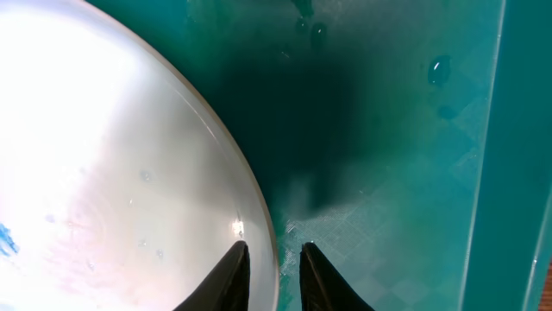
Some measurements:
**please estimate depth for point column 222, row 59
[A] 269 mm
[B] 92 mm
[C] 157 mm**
[B] 92 mm

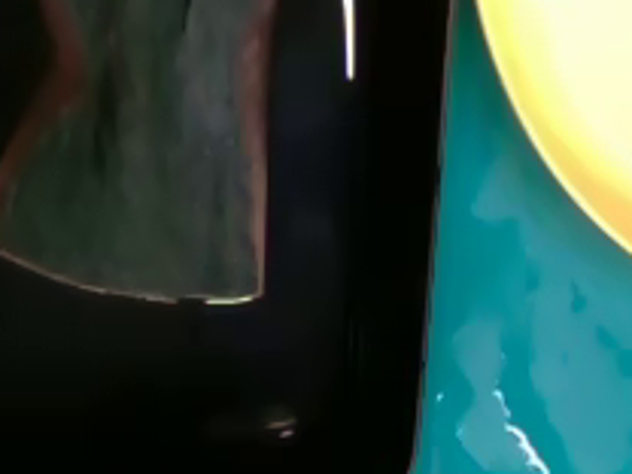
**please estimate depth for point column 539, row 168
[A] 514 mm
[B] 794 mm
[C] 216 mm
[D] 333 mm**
[C] 216 mm

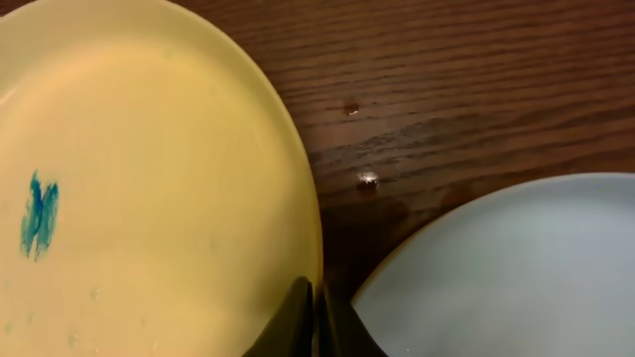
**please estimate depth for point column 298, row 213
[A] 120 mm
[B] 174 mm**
[A] 120 mm

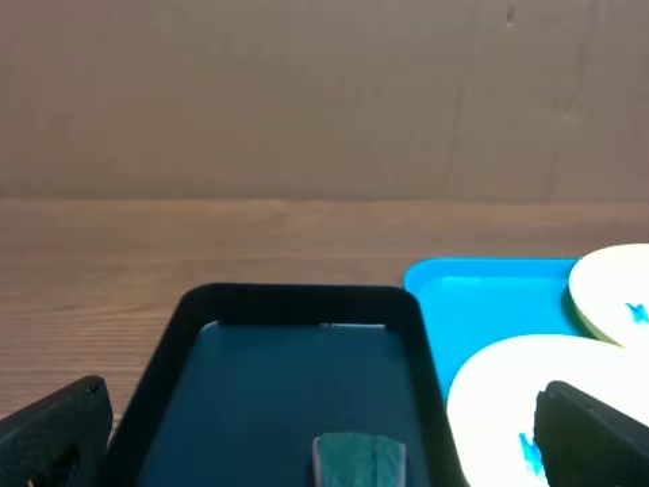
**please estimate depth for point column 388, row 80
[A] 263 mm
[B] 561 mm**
[B] 561 mm

